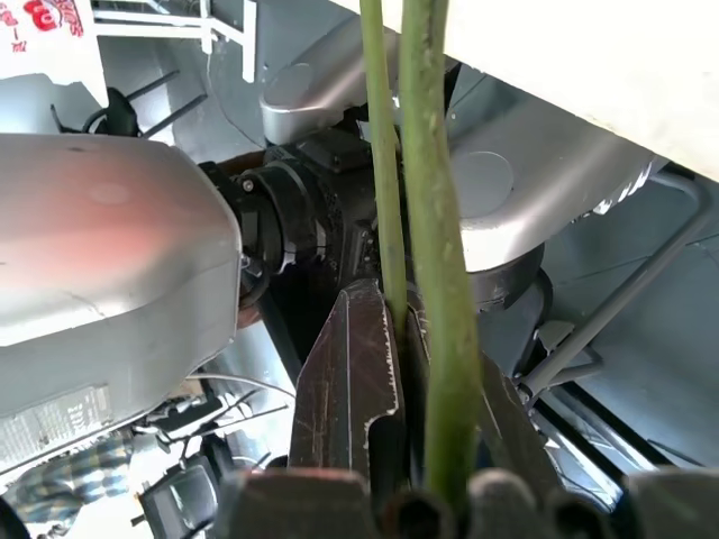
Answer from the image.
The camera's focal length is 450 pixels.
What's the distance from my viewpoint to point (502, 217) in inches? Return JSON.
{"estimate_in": 10.6}
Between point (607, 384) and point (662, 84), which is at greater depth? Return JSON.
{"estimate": "point (607, 384)"}
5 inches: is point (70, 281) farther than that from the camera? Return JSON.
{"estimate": true}
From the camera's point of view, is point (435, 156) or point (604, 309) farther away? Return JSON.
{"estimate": "point (604, 309)"}
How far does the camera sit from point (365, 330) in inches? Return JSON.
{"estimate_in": 2.7}
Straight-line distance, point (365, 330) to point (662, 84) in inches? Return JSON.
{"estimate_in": 4.2}
